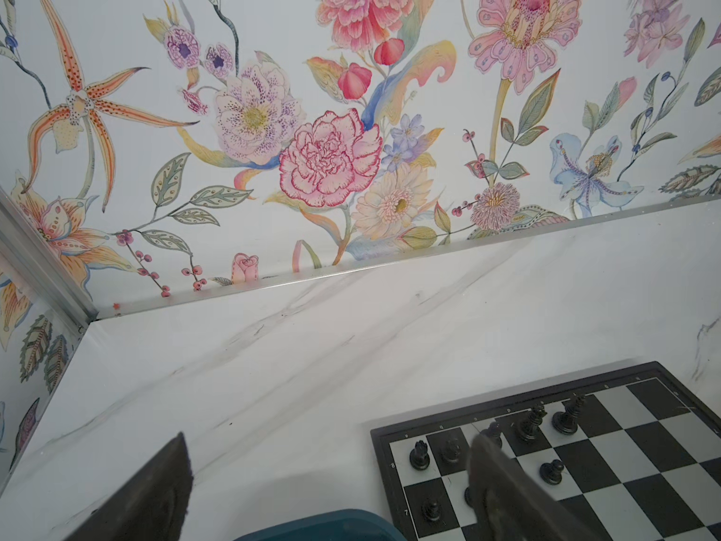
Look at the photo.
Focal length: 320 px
- claw alignment to the board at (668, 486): right: 28.1 cm, down: 17.5 cm
- axial distance tip to the board: 9.6 cm
